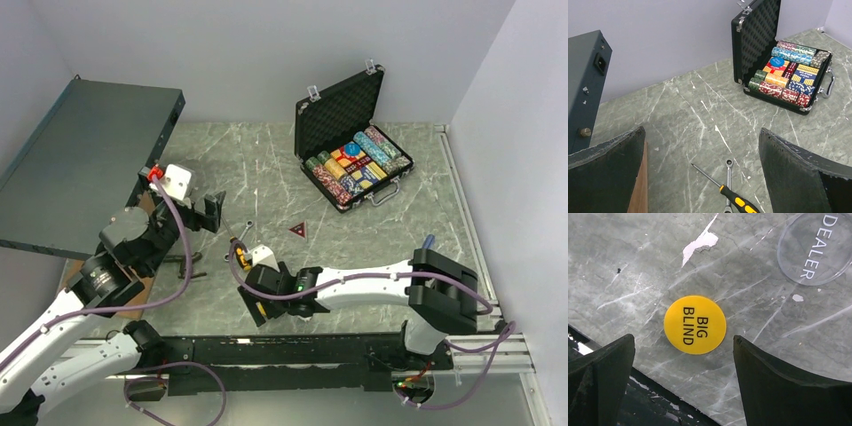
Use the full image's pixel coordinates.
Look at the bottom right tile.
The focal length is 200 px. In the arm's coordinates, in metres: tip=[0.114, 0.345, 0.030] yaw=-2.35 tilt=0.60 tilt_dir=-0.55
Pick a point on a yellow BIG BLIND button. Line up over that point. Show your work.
Yellow BIG BLIND button: pixel (695, 324)
Spot straight below the gripper: (686, 331)
Gap right in the image ~ 0.006 m
Gap up in the image ~ 0.006 m
Image right, in the arm's axes = (cos(yaw), sin(yaw)) = (cos(-2.35), sin(-2.35)) = (-0.703, -0.711)
Image up, in the arm's axes = (-sin(yaw), cos(yaw)) = (0.711, -0.703)
Move = gap right * image right + gap up * image up = 0.006 * (-0.703, -0.711) + 0.006 * (0.711, -0.703) = (0.000, -0.008) m
Goal = tip + move = (0.114, 0.345) + (0.000, -0.008) = (0.114, 0.337) m
Length of the move = sqrt(0.000**2 + (-0.008)**2) = 0.008 m
Lined up before the move (within 0.02 m)? 0.008 < 0.02, so yes
